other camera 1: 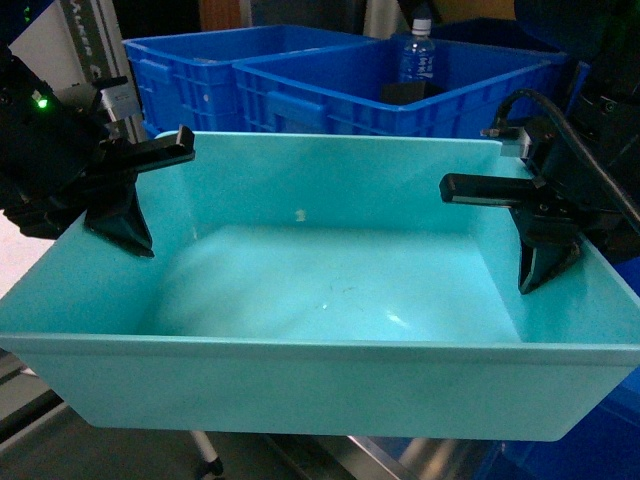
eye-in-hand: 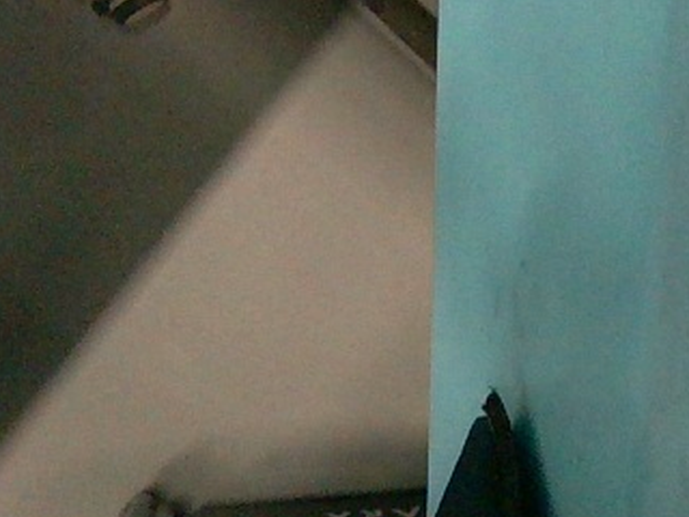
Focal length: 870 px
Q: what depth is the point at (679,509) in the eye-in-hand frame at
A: approximately 5.6 cm
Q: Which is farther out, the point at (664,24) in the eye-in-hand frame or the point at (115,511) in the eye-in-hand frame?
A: the point at (115,511) in the eye-in-hand frame
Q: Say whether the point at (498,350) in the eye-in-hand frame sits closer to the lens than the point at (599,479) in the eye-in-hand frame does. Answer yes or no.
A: no
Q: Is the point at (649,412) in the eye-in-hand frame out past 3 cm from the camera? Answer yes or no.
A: yes
